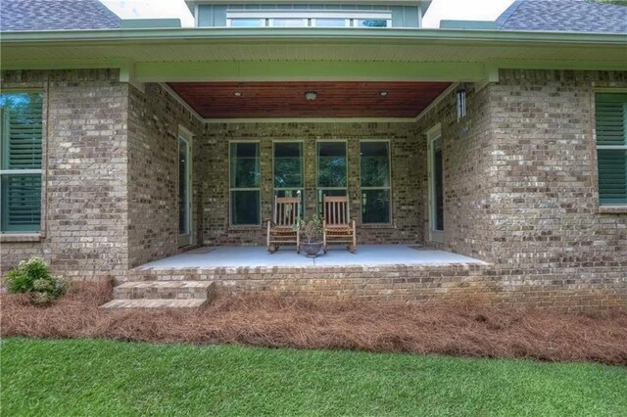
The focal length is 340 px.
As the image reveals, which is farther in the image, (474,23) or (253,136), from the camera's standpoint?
(253,136)

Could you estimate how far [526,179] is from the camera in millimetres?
4270

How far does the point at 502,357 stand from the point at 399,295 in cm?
130

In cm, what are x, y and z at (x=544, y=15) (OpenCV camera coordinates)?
(397, -333, 584)

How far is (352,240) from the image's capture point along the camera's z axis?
5781 millimetres

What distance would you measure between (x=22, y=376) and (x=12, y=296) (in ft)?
5.49

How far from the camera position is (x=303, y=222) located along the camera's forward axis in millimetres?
5809

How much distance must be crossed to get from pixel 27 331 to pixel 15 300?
79cm

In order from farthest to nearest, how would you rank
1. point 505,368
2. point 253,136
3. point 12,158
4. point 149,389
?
point 253,136 → point 12,158 → point 505,368 → point 149,389

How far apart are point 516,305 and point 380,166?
13.4 feet

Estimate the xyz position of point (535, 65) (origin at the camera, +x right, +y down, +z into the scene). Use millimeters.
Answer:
(2816, -1821, 4312)

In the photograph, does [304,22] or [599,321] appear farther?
[304,22]

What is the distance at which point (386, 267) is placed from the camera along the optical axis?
4.19 m

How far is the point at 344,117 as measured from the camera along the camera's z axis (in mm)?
7312

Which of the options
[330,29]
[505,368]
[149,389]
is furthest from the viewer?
[330,29]

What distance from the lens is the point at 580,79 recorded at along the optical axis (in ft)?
14.4

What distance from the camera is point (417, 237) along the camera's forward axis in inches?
290

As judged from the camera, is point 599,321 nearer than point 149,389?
No

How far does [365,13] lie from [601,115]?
4640mm

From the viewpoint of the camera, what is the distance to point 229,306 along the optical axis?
3826 millimetres

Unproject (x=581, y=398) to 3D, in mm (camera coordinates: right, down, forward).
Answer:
(1925, 1369, 2441)

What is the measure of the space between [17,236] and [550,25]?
805cm

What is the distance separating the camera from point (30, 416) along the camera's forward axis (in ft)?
6.92
